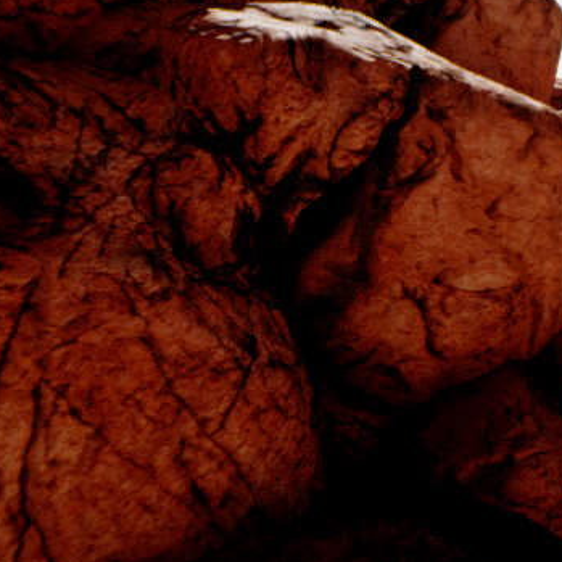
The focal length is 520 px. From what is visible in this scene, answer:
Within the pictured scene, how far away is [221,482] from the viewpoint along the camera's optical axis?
40.9ft

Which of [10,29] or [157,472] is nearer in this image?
[157,472]

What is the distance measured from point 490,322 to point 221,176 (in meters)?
9.91

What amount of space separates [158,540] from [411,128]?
13120mm

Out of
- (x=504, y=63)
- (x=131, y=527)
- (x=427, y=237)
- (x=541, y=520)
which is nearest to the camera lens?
(x=131, y=527)

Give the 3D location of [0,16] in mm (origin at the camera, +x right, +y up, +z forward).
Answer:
(-7633, 7368, 15251)

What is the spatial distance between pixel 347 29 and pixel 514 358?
1263 cm

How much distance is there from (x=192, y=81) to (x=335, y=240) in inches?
243

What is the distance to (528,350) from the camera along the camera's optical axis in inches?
674

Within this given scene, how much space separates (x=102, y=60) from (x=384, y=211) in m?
9.32

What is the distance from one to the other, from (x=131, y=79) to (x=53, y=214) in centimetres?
497

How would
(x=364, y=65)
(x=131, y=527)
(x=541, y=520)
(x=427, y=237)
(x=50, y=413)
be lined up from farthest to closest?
(x=427, y=237) > (x=364, y=65) > (x=541, y=520) > (x=131, y=527) > (x=50, y=413)

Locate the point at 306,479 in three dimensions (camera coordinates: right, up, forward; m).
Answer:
(0.74, -5.04, 13.44)

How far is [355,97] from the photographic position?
14622 millimetres

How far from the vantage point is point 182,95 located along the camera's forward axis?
14.4 metres

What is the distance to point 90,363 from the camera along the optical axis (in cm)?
1129

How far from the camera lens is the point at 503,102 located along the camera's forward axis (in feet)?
54.0

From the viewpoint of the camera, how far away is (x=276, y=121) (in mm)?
13777

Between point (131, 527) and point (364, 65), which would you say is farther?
point (364, 65)

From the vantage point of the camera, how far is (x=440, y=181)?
1601 cm

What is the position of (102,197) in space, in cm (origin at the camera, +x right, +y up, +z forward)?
(-395, 193, 1231)

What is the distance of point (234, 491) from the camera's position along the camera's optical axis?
1258 cm

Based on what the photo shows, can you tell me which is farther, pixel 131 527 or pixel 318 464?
pixel 318 464
